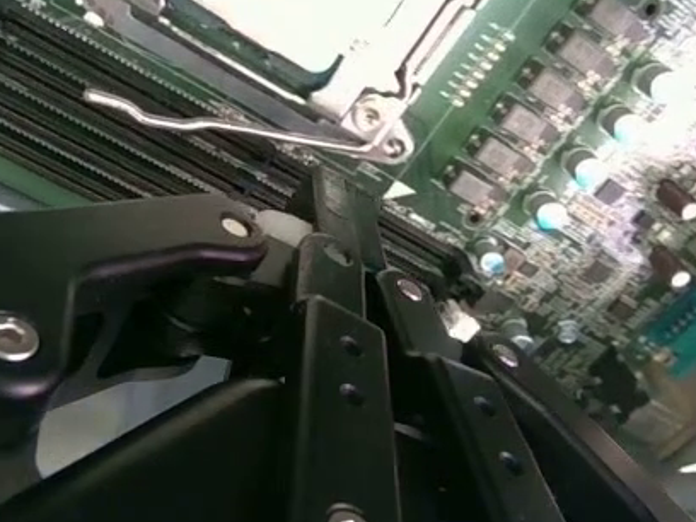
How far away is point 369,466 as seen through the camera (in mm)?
74

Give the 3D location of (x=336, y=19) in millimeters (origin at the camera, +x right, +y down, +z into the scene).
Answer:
(-3, -55, 154)

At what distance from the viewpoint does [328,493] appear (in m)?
0.067

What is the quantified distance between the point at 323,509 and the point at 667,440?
0.177 metres

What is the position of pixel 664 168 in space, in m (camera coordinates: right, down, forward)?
(0.086, -0.026, 0.192)

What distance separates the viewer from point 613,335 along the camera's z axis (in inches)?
8.77

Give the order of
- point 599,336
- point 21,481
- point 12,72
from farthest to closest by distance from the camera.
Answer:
point 599,336, point 12,72, point 21,481

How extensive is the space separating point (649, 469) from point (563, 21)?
5.16 inches

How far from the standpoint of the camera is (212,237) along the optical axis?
0.340 feet

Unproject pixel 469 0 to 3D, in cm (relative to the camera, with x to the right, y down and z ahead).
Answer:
(2.8, -6.0, 15.8)

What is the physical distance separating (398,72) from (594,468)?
0.100 meters

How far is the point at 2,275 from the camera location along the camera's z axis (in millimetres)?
74

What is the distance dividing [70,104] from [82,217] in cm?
8.5

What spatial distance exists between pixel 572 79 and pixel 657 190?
0.045 meters

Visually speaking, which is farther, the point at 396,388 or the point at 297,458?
the point at 396,388

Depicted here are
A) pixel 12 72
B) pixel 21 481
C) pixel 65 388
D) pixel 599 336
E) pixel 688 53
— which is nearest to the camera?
pixel 21 481

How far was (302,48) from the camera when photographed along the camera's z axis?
0.156 m

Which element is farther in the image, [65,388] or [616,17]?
[616,17]

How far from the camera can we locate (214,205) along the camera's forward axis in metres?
0.112

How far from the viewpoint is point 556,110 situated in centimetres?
17.7

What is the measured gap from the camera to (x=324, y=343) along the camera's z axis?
0.091 metres

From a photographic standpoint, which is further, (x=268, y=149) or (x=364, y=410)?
(x=268, y=149)

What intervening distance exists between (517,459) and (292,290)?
42 mm
